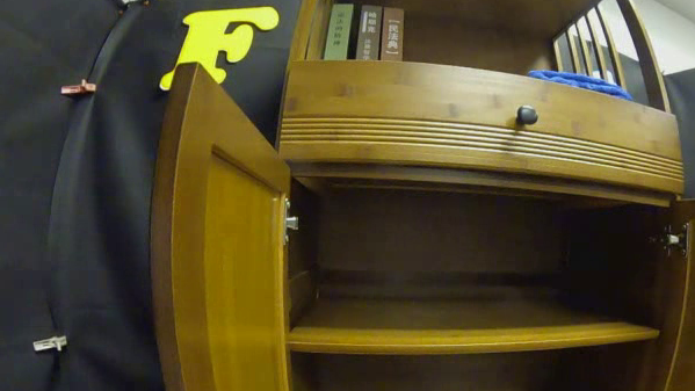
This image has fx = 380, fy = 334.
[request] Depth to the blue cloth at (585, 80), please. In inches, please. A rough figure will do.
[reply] It's about 20in away.
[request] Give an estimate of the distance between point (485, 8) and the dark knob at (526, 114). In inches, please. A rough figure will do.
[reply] Best guess: 22in.
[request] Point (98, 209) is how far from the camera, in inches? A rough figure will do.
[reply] Roughly 31in from the viewpoint.
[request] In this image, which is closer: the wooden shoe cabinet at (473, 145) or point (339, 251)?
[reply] The wooden shoe cabinet at (473, 145) is nearer the lens.
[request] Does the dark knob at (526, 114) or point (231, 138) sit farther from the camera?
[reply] The dark knob at (526, 114) sits farther back.
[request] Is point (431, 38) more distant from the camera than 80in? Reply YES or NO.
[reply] NO
